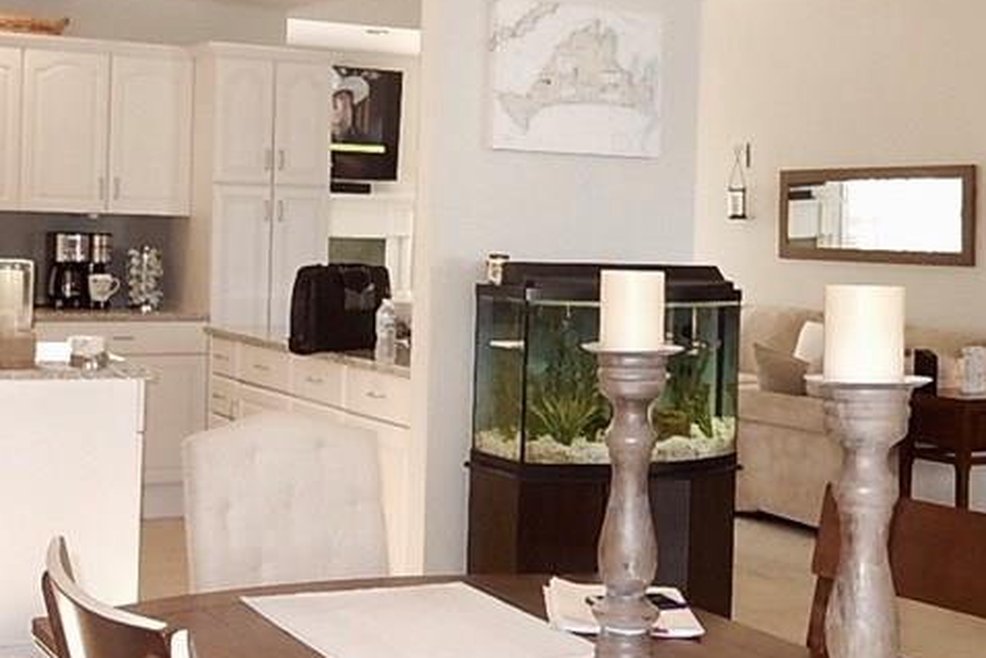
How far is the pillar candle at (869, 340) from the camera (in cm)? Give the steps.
Edges: (862, 284), (862, 385)
Real size ≈ 9.7 cm
Apparent size = 385 − 284 = 101 px
Focal length ≈ 1520 px
Depth = focal length × real size / apparent size = 1520 × 9.7 / 101 = 146.0 cm
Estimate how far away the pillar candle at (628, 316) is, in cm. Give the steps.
Edges: (631, 268), (631, 353)
Real size ≈ 10.0 cm
Apparent size = 353 − 268 = 85 px
Depth = focal length × real size / apparent size = 1520 × 10.0 / 85 = 178.8 cm
